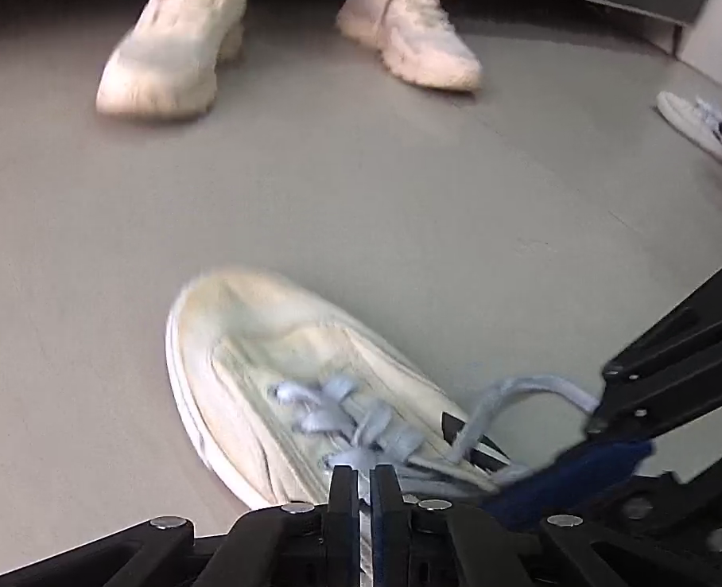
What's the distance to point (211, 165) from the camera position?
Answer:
406 mm or so.
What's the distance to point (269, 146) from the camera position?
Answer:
441 mm or so.
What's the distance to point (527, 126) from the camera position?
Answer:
598 mm or so.
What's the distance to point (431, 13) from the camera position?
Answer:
610 mm or so.
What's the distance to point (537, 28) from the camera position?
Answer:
1010 mm or so.
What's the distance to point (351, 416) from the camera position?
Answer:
222 mm or so.
